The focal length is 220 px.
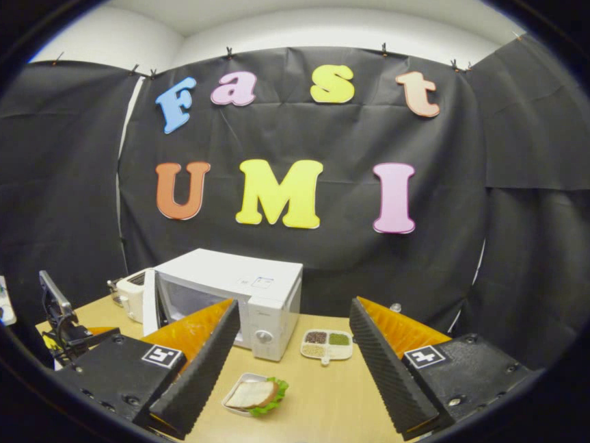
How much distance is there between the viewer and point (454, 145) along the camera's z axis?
26.67 inches

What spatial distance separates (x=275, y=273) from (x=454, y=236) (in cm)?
74.2

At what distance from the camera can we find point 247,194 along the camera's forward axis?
0.933m

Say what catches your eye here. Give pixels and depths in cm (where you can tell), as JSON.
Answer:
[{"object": "microwave oven", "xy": [232, 294], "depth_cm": 50.7}, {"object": "table", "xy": [327, 404]}]

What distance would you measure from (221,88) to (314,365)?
1.323 meters

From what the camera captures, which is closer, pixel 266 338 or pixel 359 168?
pixel 266 338

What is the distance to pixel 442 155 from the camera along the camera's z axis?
2.285 feet

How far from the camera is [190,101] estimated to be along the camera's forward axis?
2.838ft

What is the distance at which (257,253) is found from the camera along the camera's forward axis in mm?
948

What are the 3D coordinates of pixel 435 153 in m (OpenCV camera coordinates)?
(0.565, -0.303, 0.701)

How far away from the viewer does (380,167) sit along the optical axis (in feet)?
2.578

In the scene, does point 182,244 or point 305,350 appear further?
point 182,244

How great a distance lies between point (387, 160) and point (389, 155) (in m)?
0.023

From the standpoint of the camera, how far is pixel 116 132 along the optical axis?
2.772 ft

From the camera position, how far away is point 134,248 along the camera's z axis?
107.9cm

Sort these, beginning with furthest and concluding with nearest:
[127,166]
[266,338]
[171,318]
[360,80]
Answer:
1. [127,166]
2. [360,80]
3. [171,318]
4. [266,338]

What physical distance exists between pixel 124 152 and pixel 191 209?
28.48 inches

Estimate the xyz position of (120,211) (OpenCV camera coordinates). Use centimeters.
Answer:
(-110.0, -6.2, 105.2)
